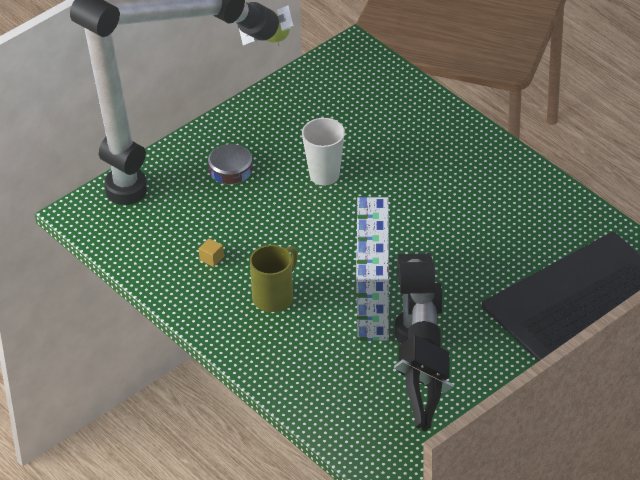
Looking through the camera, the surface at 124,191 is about 4.82 m away.
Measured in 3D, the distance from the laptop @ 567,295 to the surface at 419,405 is 0.48 m.
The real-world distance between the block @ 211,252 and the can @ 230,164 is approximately 0.24 m.
